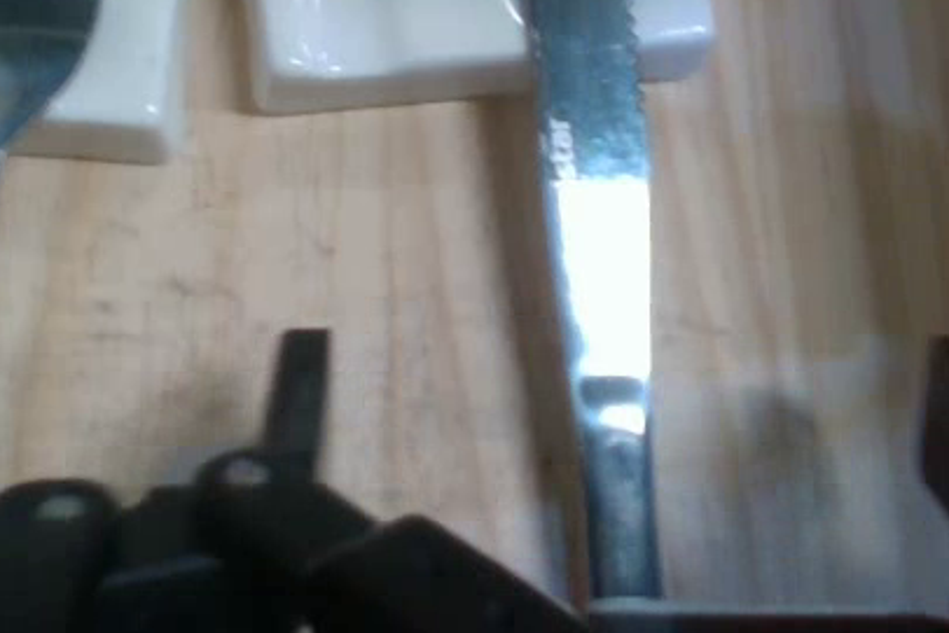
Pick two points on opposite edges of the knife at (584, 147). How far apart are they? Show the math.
Actual span: about 1.7 cm
Edge pixels: (541, 151), (646, 143)
Span in pixels = sqrt((646 - 541)^2 + (151 - 143)^2) = 105 px
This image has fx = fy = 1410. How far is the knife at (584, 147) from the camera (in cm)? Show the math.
Distance from the camera = focal length * actual span / span in pixels = 1410 * 1.7 / 105 = 22.8 cm
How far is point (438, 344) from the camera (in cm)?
22.4
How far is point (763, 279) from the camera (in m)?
0.232
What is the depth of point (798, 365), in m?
0.228
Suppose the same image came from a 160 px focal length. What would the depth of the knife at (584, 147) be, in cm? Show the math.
Distance from the camera = focal length * actual span / span in pixels = 160 * 1.7 / 105 = 2.6 cm
